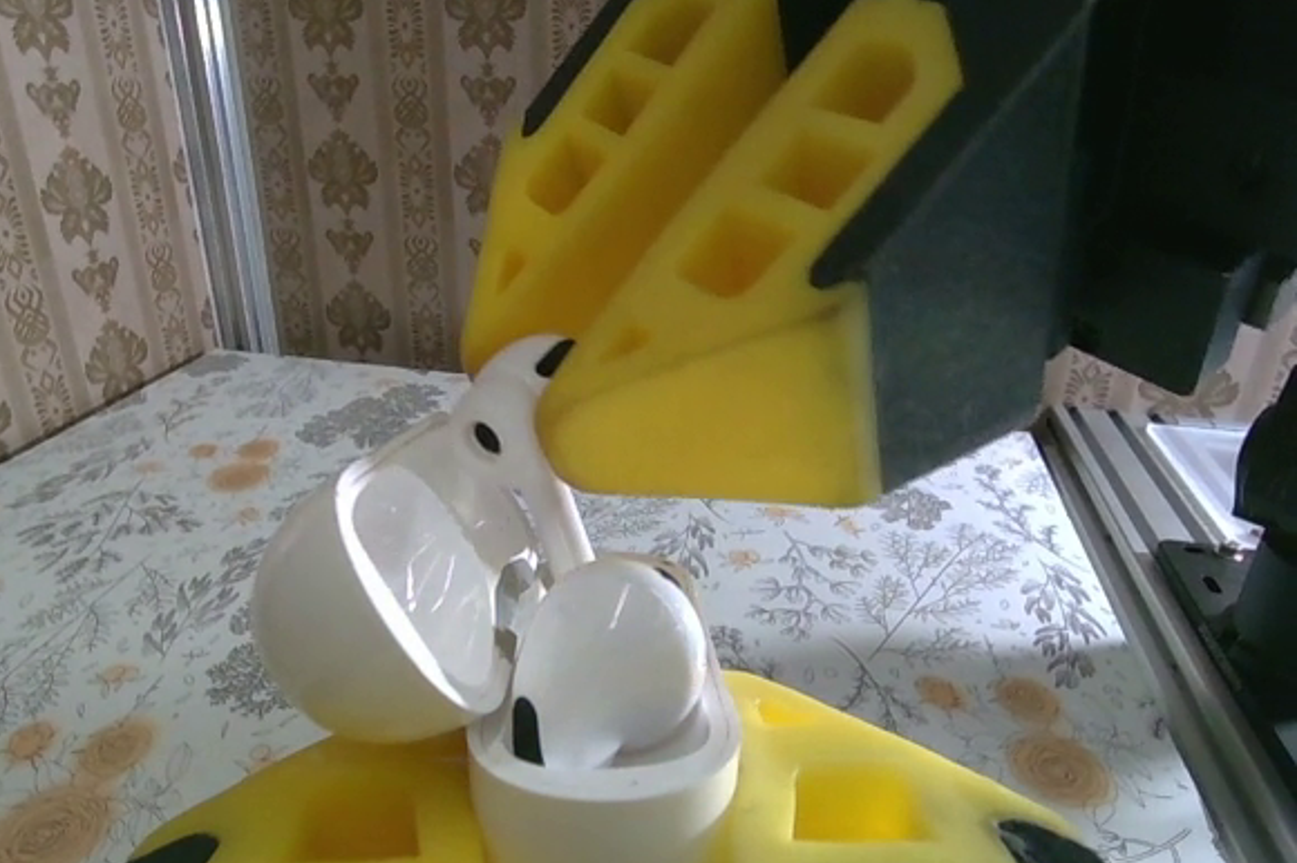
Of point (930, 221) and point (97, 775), point (97, 775) is lower.
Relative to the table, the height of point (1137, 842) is 0 mm.
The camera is 281 mm above the table.
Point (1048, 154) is 269 mm above the table.
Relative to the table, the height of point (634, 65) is 276 mm.
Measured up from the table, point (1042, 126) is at 272 mm.
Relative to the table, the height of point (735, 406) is 244 mm.
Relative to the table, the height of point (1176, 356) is 240 mm.
